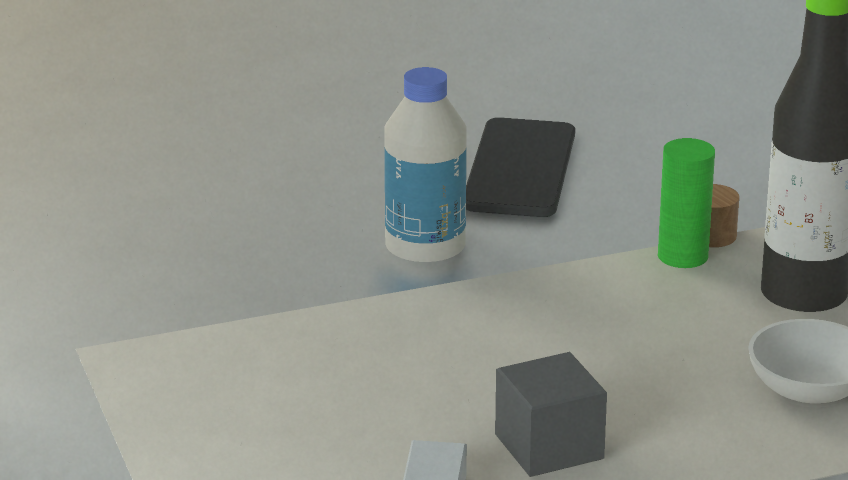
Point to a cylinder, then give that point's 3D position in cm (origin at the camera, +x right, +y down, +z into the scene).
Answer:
[686, 202], at (18.2, -2.6, 172.4)

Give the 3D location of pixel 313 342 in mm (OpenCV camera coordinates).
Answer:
(-74, 69, 1662)

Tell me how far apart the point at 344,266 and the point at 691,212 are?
0.809 ft

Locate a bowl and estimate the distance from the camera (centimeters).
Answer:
(803, 359), 163.3 centimeters

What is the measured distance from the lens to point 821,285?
5.537 ft

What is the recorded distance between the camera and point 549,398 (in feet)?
4.95

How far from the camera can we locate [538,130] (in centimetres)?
192.2

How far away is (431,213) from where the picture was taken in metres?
1.74

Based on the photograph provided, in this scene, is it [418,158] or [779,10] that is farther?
[779,10]

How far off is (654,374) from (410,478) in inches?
8.82

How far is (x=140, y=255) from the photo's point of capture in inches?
69.57

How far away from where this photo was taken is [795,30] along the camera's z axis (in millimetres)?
2106

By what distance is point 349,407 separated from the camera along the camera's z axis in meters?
1.59

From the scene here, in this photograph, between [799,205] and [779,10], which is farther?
[779,10]

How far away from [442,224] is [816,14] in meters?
0.31

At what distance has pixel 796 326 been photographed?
1635 mm

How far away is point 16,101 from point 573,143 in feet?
1.47

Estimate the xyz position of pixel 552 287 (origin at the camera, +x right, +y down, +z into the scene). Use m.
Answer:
(0.089, 0.033, 1.726)

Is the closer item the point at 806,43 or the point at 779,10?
the point at 806,43
